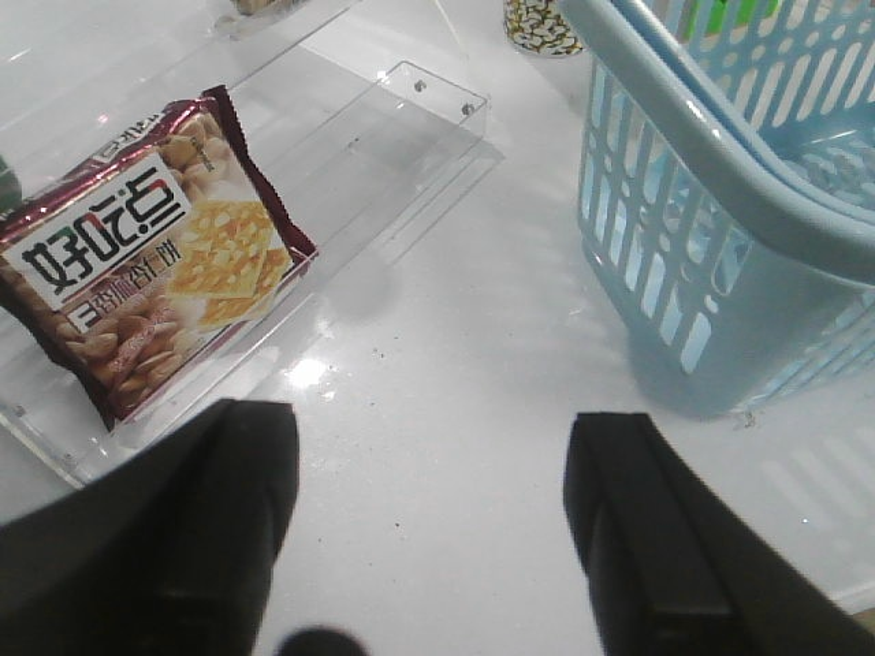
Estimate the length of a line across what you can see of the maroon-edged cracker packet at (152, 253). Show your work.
Real size ≈ 13.7 cm
Edge pixels: (36, 337), (263, 175)
Size in the image = √((263 - 36)² + (337 - 175)²) = 279 px
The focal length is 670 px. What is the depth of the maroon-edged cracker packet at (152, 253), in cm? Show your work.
Distance from the camera = focal length × real size / size in the image = 670 × 13.7 / 279 = 32.9 cm
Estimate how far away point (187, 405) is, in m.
0.37
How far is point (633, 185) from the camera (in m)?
0.33
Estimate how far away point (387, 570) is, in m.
0.32
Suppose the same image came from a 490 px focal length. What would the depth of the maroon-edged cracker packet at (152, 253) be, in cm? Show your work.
Distance from the camera = focal length × real size / size in the image = 490 × 13.7 / 279 = 24.1 cm
